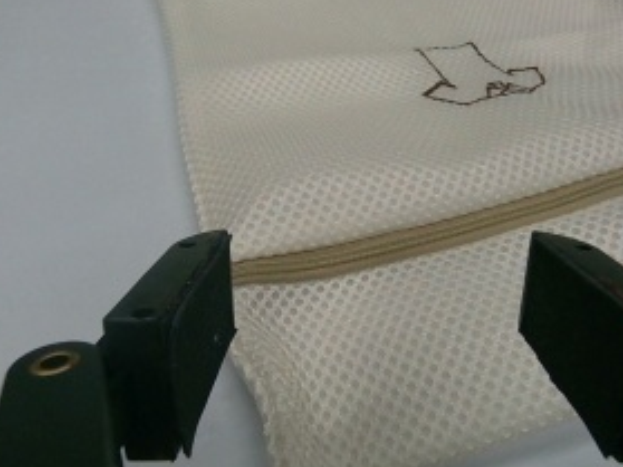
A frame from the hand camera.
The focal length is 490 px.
### Pick the nearer of point (217, 275) and the tan zipper at (530, 208).
Point (217, 275).

### Of the two, point (54, 83) and point (604, 322), which one is farther back?
Point (54, 83).

### For this image, determine the depth of point (206, 146). Use cm.
21.2 cm.

### Please tell me the depth of point (43, 70) as seen from the camera. Use cm.
26.1 cm.

### Quick sanity check: point (260, 282) more than 30 cm out from the camera? True or false?
False.

